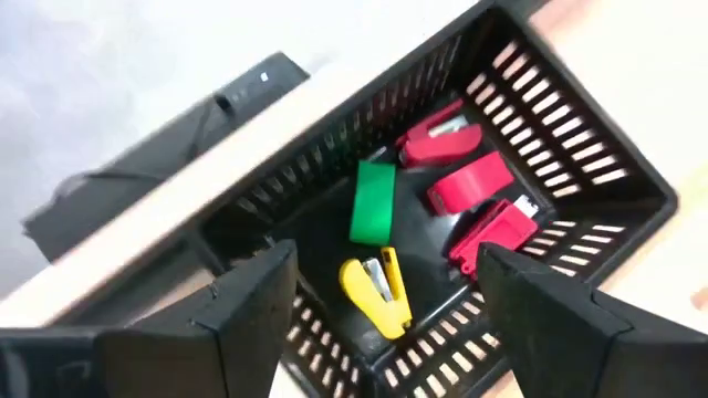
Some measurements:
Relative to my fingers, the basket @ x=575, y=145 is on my right.
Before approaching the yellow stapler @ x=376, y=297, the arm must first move zero centimetres to the left and four centimetres down.
